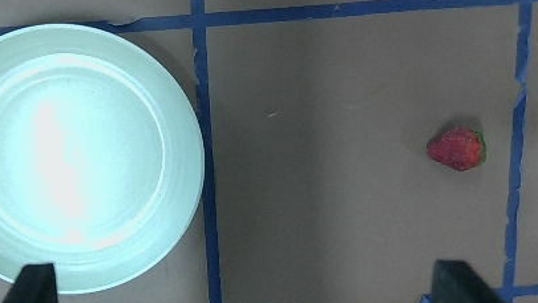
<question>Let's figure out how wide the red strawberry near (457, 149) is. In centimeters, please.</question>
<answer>Somewhere near 3.6 cm.</answer>
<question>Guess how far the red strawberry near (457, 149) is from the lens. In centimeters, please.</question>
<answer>Close to 44.8 cm.</answer>
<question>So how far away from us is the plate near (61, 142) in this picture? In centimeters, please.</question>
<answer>Maybe 45.3 cm.</answer>
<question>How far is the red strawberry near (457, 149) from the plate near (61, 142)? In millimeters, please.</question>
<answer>My estimate is 287 mm.</answer>
